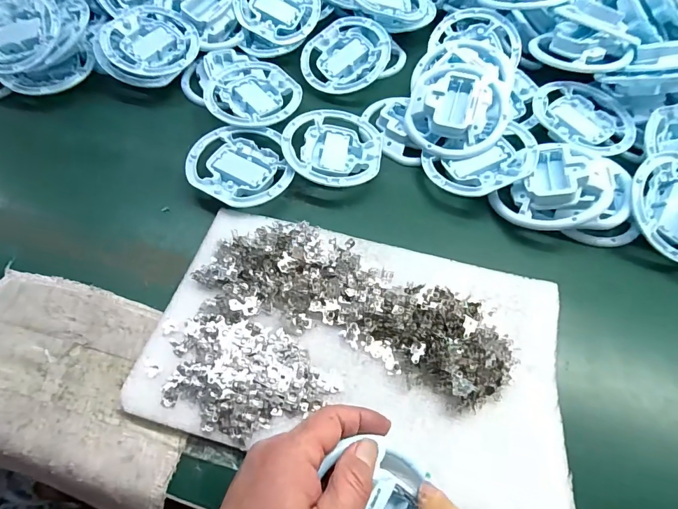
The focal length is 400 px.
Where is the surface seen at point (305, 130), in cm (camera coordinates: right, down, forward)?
(-3.6, -13.1, 41.5)

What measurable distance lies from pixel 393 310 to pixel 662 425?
8.44 inches

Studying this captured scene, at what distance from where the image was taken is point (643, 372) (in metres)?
0.340

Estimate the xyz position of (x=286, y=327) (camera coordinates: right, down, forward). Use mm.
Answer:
(-43, 57, 313)

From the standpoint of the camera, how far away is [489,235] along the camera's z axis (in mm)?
401

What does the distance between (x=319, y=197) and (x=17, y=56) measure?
1.271 ft

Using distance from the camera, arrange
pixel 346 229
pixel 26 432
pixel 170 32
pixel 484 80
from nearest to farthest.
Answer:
1. pixel 26 432
2. pixel 346 229
3. pixel 484 80
4. pixel 170 32

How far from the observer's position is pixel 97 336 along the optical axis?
0.302 metres

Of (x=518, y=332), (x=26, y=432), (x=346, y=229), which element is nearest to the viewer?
(x=26, y=432)

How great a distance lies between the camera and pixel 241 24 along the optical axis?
487 millimetres

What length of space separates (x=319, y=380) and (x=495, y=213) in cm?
24.5

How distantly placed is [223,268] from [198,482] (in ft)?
0.504

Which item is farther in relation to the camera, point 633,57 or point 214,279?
point 633,57

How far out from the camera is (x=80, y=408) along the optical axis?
0.274 m

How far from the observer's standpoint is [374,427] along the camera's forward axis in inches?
10.52

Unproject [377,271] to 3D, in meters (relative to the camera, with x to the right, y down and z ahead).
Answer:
(0.032, 0.014, 0.344)

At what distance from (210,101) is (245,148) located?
0.237 ft

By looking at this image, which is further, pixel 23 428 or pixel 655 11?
pixel 655 11

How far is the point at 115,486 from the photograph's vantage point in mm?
255

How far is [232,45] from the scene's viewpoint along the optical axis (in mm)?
486

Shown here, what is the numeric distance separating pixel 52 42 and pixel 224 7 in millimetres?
202

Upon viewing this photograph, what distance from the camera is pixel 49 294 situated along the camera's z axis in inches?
12.52

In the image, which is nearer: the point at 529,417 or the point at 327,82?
the point at 529,417
